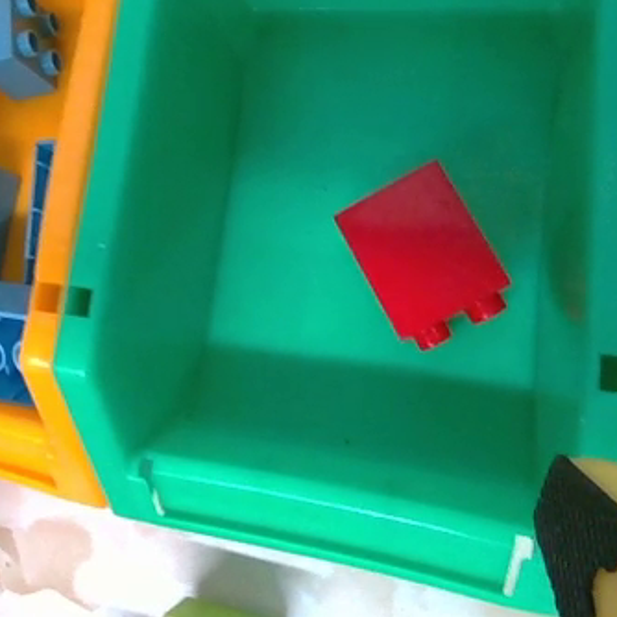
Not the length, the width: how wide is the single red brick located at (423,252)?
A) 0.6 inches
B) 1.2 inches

B

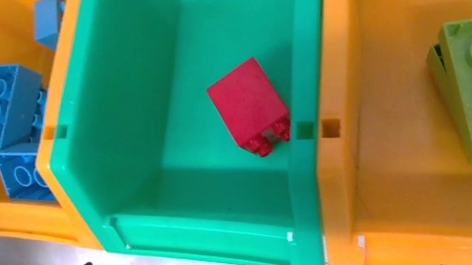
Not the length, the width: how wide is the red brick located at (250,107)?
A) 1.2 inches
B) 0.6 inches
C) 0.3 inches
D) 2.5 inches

A

